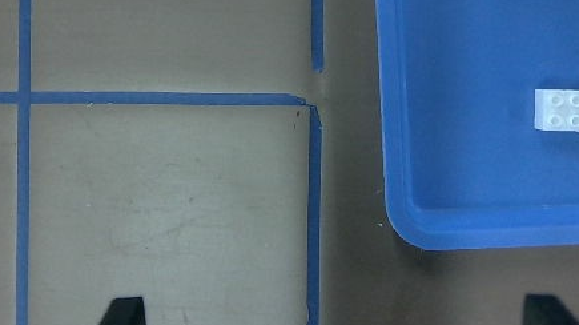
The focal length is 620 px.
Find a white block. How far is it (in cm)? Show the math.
Pixel: (559, 108)
Endpoints: (559, 129), (561, 89)
Size in the image = sqrt((561 - 559)**2 + (129 - 89)**2) = 40 px
Physical size ~ 3.1 cm
Distance from the camera = focal length * physical size / size in the image = 620 * 3.1 / 40 = 48.0 cm
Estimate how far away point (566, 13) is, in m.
0.500
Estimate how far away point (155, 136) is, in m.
0.510
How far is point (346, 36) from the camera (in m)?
0.506
